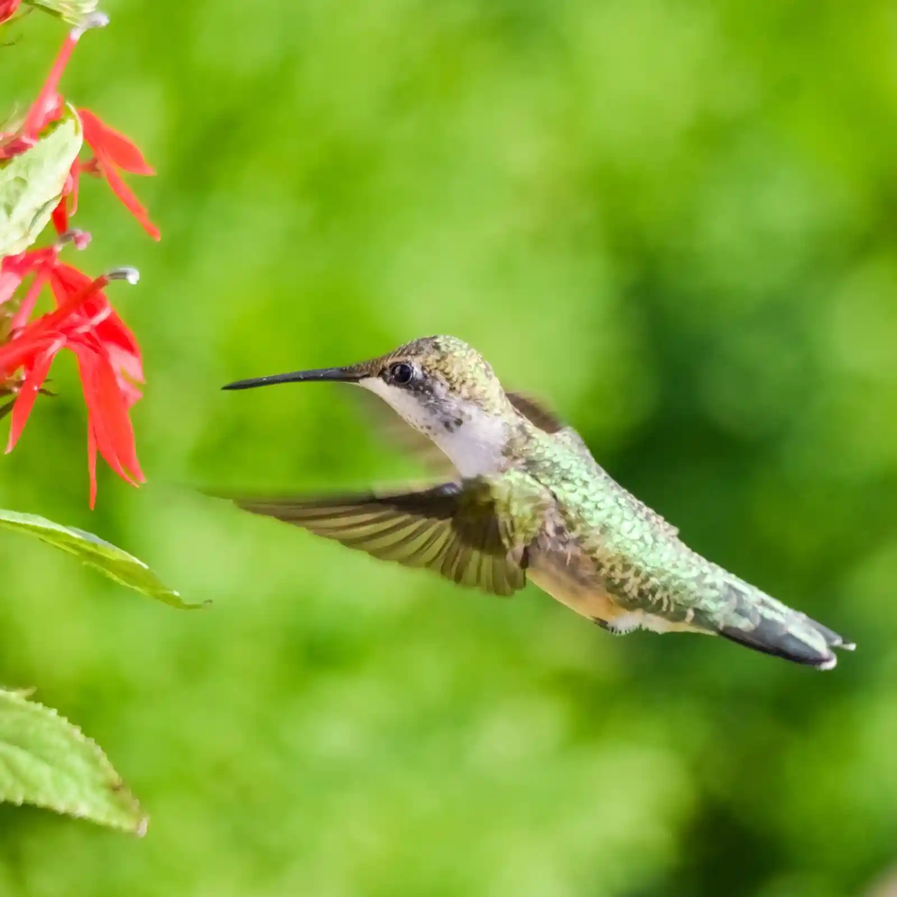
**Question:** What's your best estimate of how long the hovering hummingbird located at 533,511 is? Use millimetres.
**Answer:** 82

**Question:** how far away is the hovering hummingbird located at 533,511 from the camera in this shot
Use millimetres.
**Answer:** 238

